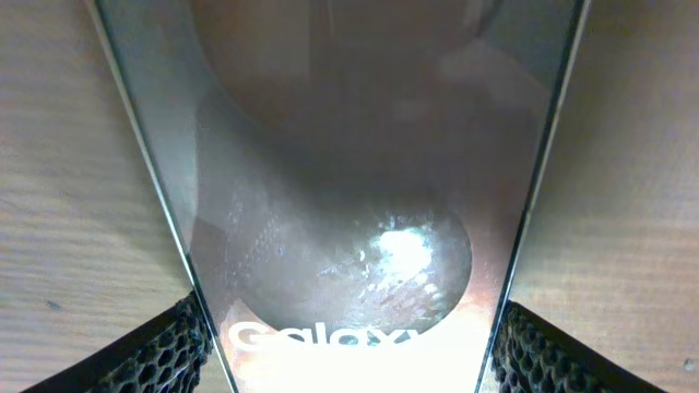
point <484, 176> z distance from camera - 8.0 cm
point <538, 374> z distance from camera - 7.9 cm
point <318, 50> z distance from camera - 6.7 cm
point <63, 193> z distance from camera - 8.4 cm
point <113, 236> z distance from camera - 9.1 cm
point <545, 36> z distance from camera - 6.5 cm
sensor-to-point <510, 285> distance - 9.8 cm
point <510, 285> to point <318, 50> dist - 7.9 cm
